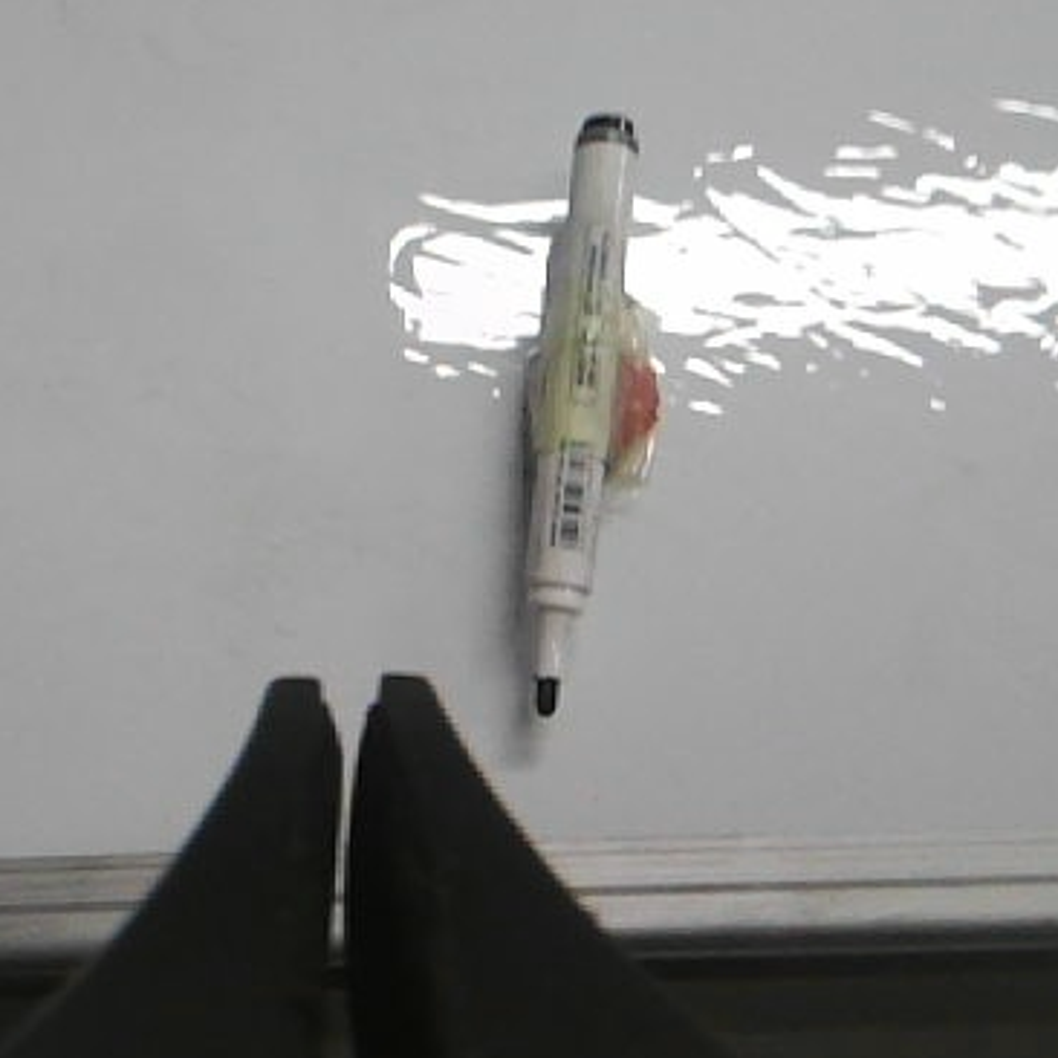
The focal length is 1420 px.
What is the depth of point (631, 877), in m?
0.294
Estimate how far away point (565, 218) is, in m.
0.359
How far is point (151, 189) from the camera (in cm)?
36.0
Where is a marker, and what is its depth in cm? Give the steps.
Position in the image: (570, 388)
Edge pixels: (541, 712), (599, 116)
Size in the image = √((599 - 541)² + (712 - 116)²) = 599 px
True size ≈ 13.7 cm
Distance = focal length · true size / size in the image = 1420 · 13.7 / 599 = 32.5 cm
